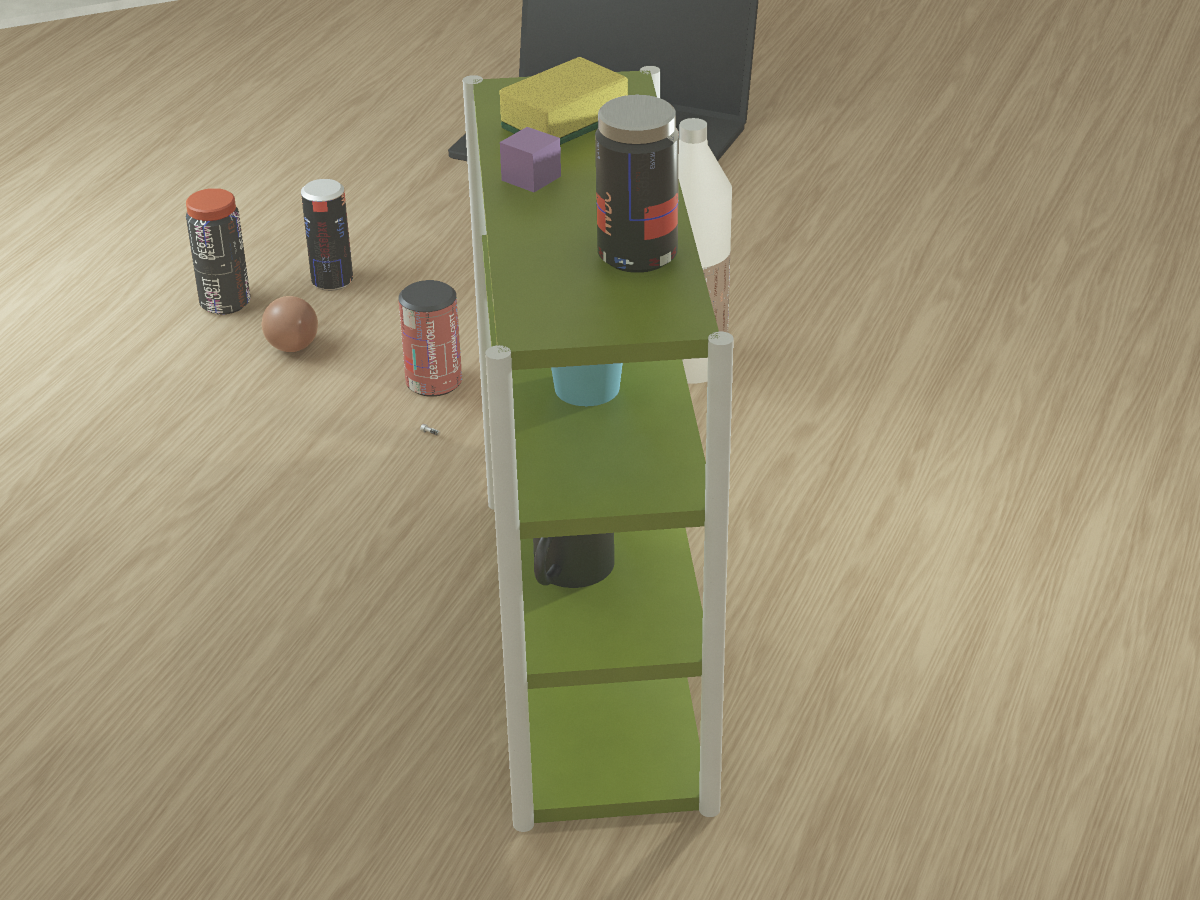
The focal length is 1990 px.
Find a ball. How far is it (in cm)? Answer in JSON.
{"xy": [289, 324], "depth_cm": 233.6}
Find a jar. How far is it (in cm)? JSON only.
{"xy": [637, 183], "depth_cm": 150.0}
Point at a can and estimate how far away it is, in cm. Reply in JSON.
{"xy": [327, 234], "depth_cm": 244.4}
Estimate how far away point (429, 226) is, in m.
2.625
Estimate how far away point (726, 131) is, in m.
2.809
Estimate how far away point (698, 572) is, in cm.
203.1
